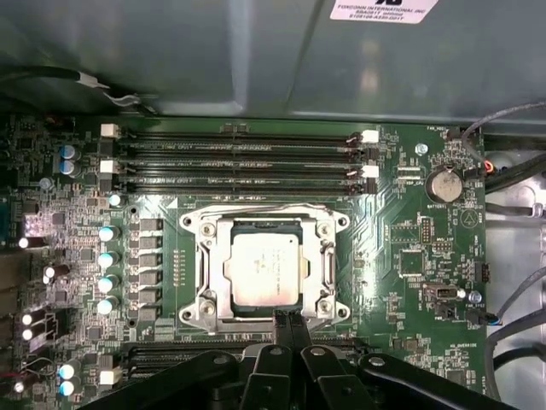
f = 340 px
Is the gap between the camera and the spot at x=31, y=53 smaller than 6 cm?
no

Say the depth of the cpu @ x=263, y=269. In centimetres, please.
around 20.1 cm

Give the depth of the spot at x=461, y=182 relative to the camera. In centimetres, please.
around 21.4 cm

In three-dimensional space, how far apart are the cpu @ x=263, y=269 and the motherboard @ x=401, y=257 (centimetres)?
around 9.0 cm

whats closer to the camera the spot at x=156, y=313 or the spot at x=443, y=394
the spot at x=443, y=394

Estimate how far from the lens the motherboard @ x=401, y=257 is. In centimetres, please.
around 21.6 cm

